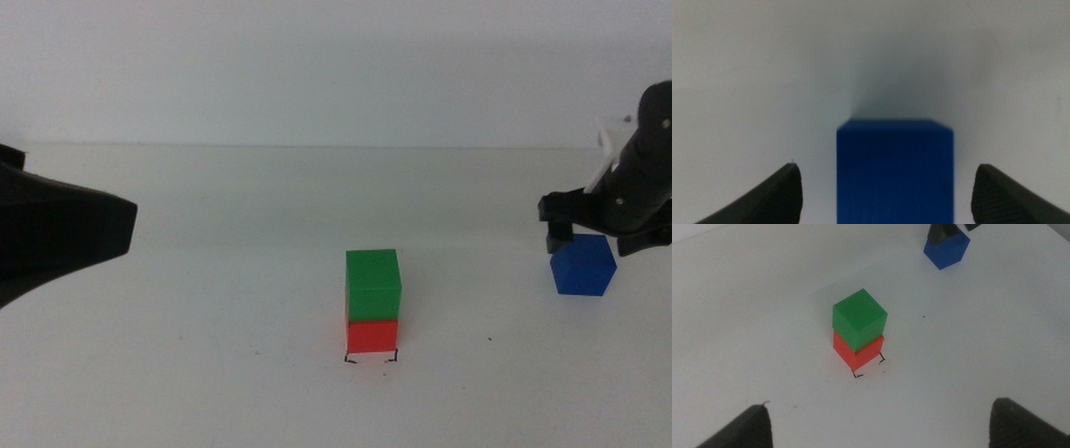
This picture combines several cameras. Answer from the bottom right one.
Weighing the spot at pixel [841, 295] against the green cube at [859, 313] for camera distance, the nearer is the green cube at [859, 313].
In the comparison between the spot at pixel [992, 442] and the spot at pixel [960, 372], the closer to the camera is the spot at pixel [992, 442].
Seen from the camera, the spot at pixel [865, 327] lies at a depth of 43.0 cm.
The 3D distance between the green cube at [859, 313] and the spot at pixel [712, 352] comes to 22.7 cm.
The z-distance from the camera to the spot at pixel [694, 346] is 50.9 cm.
